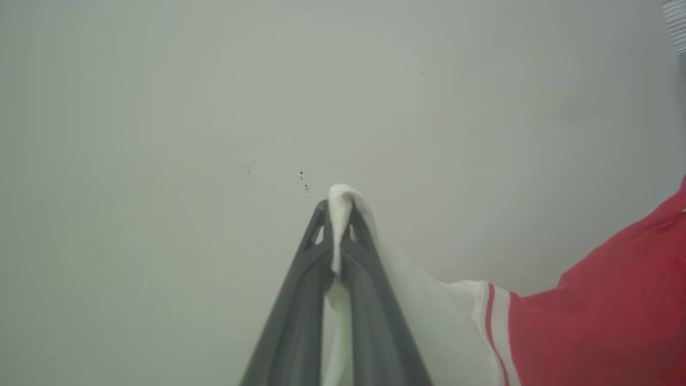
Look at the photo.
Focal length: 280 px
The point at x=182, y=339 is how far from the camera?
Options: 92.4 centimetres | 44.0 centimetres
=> 44.0 centimetres
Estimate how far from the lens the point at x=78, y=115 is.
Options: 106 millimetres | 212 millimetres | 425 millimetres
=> 425 millimetres
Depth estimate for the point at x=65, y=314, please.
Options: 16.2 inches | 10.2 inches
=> 16.2 inches
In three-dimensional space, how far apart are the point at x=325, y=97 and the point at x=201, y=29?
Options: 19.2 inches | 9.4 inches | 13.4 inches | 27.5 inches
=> 9.4 inches
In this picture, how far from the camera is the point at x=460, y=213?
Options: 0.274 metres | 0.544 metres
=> 0.544 metres
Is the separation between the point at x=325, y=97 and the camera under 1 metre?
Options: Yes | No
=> Yes
